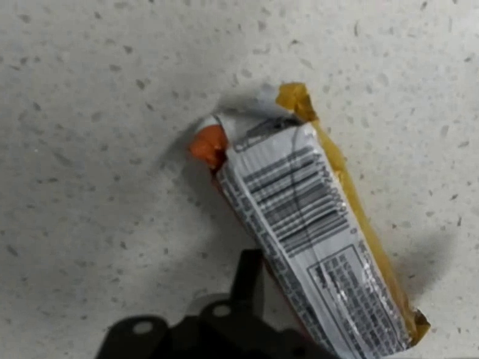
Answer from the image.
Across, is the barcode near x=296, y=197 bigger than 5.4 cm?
no

